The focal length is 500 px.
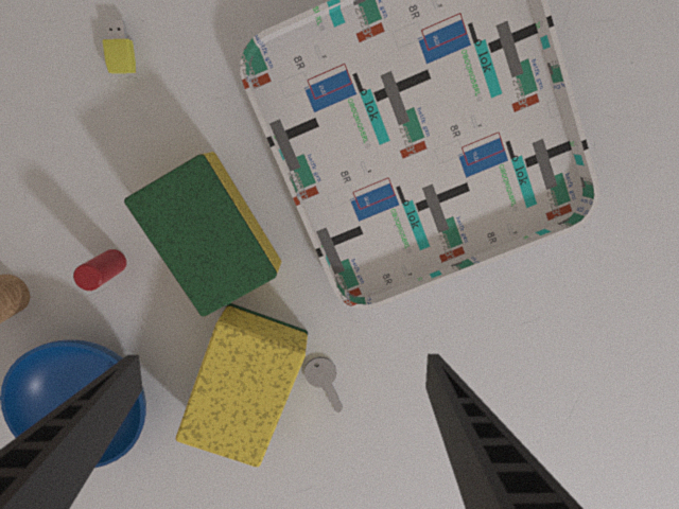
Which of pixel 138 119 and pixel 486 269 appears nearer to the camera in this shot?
pixel 138 119

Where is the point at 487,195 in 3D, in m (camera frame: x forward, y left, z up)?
(0.366, -0.109, 0.043)

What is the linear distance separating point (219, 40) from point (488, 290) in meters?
0.268

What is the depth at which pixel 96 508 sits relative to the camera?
0.433 m

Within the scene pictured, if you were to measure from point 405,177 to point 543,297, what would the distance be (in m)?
0.146

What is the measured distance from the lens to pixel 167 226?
0.334 m

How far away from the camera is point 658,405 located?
415 mm

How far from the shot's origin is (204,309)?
0.349m

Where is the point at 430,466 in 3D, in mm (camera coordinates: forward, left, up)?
(427, -78, -182)

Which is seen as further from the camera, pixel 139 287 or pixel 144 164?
pixel 139 287

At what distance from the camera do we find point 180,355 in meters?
0.399

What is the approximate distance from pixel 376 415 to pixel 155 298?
0.202 m

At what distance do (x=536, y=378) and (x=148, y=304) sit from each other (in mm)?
317

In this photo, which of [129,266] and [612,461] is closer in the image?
[129,266]

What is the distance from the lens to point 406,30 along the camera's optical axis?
13.29 inches

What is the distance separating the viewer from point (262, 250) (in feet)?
1.117

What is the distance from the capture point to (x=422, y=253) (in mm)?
377
